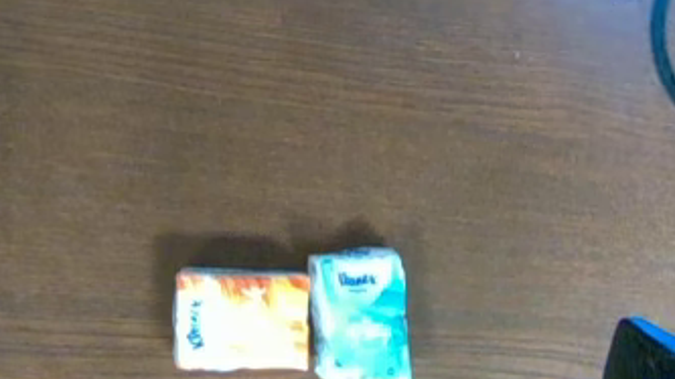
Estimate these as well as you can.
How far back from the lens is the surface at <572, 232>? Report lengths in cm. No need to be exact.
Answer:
44cm
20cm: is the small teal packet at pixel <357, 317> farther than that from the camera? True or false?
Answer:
true
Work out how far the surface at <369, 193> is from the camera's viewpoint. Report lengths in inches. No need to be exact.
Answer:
16in
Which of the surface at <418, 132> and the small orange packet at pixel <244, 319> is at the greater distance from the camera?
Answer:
the surface at <418, 132>
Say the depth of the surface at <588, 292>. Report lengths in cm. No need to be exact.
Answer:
43cm
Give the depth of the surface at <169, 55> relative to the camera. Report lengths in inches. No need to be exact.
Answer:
16in
